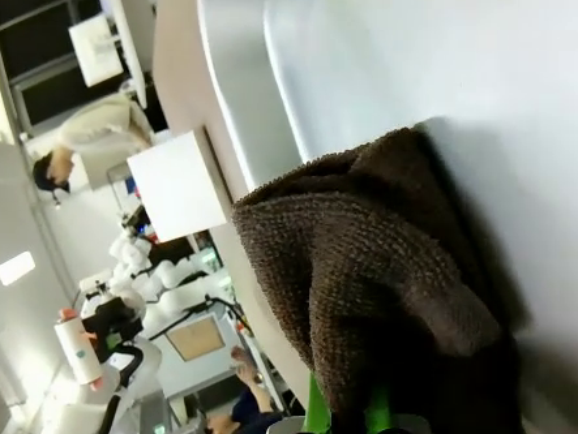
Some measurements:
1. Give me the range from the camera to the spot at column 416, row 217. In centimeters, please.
Somewhere near 11.1 cm.
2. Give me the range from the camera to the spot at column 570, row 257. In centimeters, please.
Somewhere near 8.3 cm.
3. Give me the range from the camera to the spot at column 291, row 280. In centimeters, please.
Somewhere near 12.6 cm.
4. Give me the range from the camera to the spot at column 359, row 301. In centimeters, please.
Somewhere near 11.1 cm.
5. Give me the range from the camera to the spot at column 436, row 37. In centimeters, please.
Somewhere near 9.9 cm.
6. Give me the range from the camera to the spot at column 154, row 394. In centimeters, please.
Somewhere near 543.6 cm.
